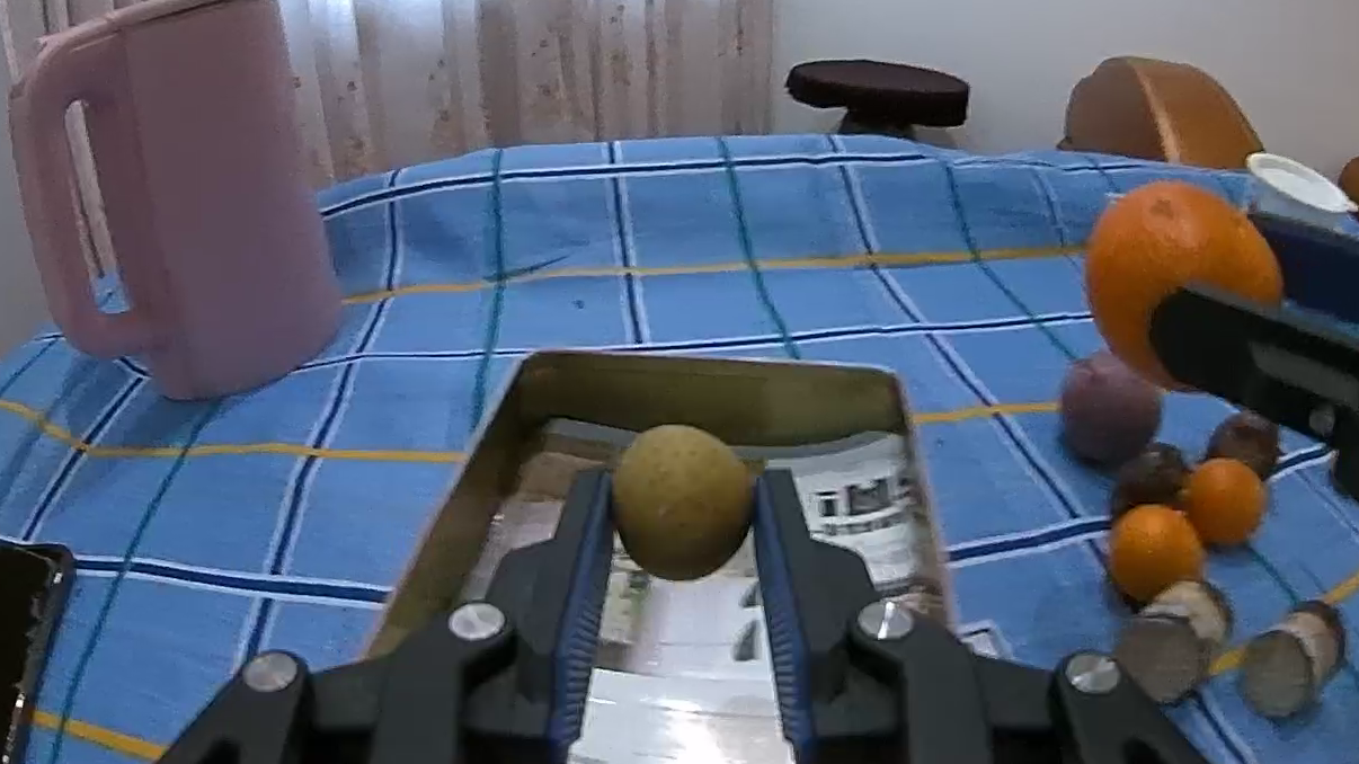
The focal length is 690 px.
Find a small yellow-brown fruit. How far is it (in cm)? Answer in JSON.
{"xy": [683, 503], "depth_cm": 10.8}
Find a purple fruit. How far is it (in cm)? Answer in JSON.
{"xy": [1109, 410], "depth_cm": 24.7}
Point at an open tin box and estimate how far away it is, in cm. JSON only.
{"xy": [703, 376], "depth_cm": 26.7}
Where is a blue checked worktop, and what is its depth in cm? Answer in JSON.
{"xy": [703, 247], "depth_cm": 43.4}
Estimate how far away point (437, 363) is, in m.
0.340
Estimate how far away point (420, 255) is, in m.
0.429
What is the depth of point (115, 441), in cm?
27.0
